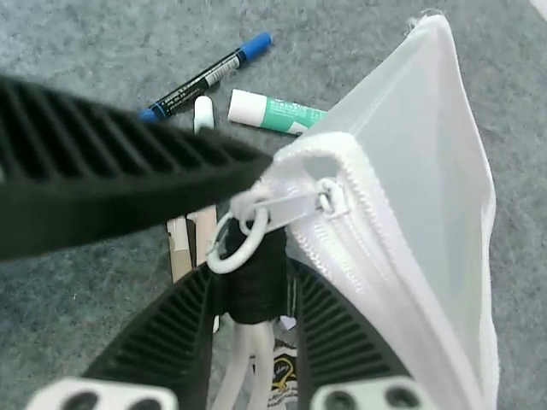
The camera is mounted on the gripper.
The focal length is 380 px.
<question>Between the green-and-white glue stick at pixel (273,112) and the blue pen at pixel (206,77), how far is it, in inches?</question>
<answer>Roughly 2.0 inches in a straight line.</answer>
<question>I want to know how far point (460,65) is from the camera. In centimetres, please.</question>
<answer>It's roughly 31.3 centimetres from the lens.</answer>
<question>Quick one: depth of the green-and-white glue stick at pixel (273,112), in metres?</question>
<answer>0.244 metres, roughly.</answer>
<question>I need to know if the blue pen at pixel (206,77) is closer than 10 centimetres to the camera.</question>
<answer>No.</answer>
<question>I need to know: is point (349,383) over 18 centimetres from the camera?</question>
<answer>No.</answer>
